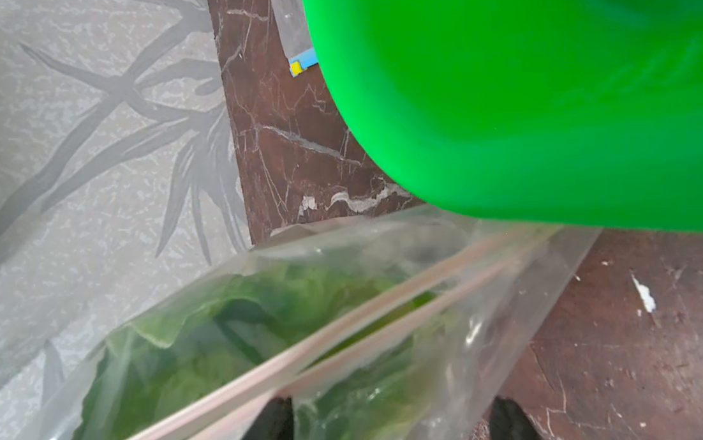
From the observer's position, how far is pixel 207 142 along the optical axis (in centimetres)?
66.8

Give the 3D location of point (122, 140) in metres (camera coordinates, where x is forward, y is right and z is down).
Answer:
(0.618, -0.316, -0.106)

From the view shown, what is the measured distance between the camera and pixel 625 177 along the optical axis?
0.193 ft

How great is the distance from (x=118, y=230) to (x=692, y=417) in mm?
640

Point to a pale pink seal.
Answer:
[379,328]

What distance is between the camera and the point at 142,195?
630mm

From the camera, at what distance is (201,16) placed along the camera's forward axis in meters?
0.663

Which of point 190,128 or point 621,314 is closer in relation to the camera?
point 621,314

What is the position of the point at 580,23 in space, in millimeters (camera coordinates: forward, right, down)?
(135, 78, -62)

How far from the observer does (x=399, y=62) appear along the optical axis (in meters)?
0.117

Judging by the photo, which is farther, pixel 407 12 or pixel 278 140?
pixel 278 140

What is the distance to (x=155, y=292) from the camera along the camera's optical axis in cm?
63.7

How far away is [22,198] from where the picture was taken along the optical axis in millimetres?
571

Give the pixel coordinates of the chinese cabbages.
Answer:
[198,348]

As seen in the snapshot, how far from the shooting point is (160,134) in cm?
63.9

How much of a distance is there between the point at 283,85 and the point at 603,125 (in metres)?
0.385

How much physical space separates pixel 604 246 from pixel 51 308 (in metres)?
0.640

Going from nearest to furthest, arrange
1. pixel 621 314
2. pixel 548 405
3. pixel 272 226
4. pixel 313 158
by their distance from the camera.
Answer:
pixel 621 314, pixel 548 405, pixel 313 158, pixel 272 226

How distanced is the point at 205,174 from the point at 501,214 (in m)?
0.636
